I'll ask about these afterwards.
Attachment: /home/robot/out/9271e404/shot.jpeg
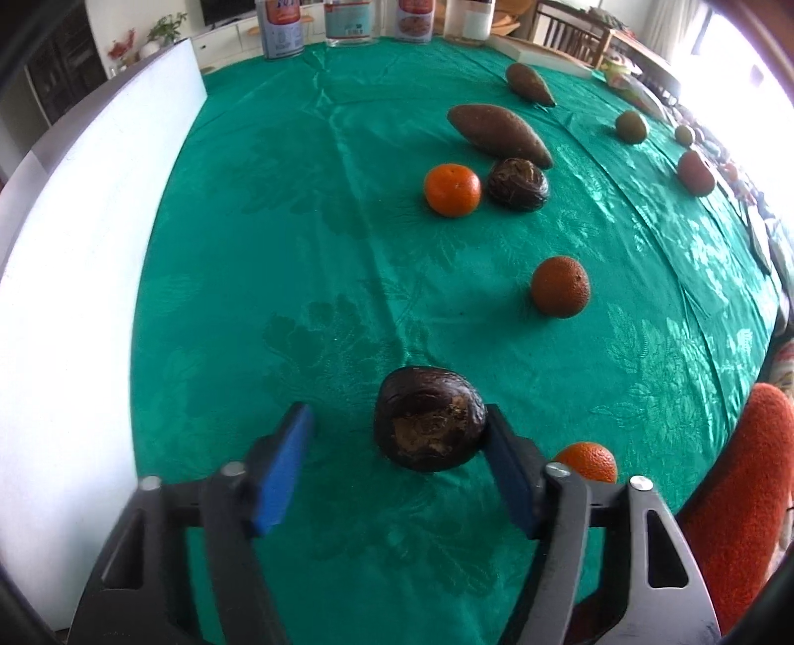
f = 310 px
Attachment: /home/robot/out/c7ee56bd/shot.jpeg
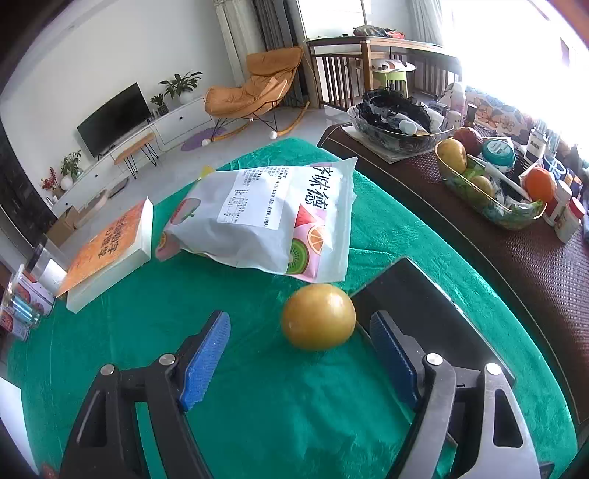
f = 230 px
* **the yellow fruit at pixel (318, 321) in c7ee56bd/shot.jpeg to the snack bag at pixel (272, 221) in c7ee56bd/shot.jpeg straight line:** 10 cm
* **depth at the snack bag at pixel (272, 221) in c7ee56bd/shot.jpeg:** 20 cm
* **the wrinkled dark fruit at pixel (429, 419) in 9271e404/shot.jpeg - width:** 4 cm
